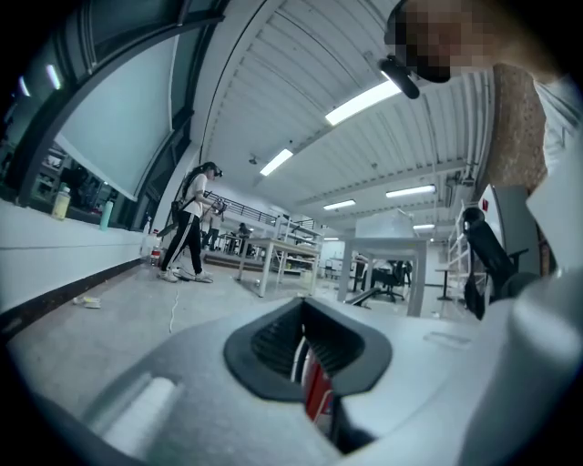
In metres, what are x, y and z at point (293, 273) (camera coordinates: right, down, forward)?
(-0.089, 1.408, 4.508)

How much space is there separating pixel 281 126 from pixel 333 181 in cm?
200.7

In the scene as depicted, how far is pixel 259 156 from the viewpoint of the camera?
303.3 cm

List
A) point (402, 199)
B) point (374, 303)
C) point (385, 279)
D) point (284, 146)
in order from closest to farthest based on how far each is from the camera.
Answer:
point (374, 303), point (385, 279), point (284, 146), point (402, 199)

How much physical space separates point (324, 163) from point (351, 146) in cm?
75.0

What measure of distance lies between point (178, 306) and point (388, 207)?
544.2 cm

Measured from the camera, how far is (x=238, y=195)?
5171 mm

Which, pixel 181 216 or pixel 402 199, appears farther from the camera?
pixel 402 199

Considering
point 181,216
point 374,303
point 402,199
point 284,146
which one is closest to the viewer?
point 181,216

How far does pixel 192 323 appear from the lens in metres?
0.64

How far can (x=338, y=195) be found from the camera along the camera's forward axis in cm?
391.1

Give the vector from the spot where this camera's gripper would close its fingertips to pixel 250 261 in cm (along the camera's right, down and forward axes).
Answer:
(-131.2, 78.9, 359.5)

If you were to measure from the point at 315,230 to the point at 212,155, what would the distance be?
4.04 m

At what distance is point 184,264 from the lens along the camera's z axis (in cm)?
210.1

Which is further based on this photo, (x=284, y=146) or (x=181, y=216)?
(x=284, y=146)

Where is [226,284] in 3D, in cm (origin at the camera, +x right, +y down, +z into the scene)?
(-97.8, 73.6, 172.8)

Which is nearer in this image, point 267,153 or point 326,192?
point 267,153

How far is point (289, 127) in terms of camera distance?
2.18 metres

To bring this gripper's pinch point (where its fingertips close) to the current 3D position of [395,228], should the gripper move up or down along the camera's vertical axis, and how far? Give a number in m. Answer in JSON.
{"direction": "up", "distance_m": 0.074}

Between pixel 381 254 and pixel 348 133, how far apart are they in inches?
84.39

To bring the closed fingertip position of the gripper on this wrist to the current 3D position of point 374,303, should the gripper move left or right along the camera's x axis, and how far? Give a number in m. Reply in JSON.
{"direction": "right", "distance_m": 1.252}

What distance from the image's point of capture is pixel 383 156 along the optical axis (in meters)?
2.35

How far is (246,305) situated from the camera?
1209mm

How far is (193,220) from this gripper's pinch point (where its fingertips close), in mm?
1728

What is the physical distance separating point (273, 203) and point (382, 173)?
410.5cm

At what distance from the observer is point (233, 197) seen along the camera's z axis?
201.06 inches

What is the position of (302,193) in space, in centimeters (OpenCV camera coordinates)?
(21.6, -129.2, 449.0)
